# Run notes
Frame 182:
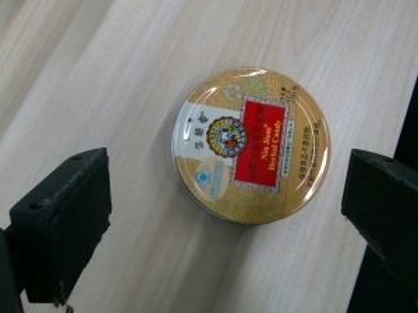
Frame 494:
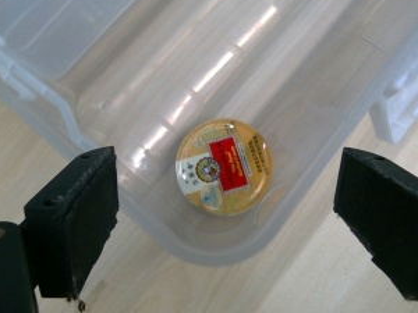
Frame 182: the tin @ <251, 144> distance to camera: 132 millimeters
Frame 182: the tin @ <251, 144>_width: 69 millimeters
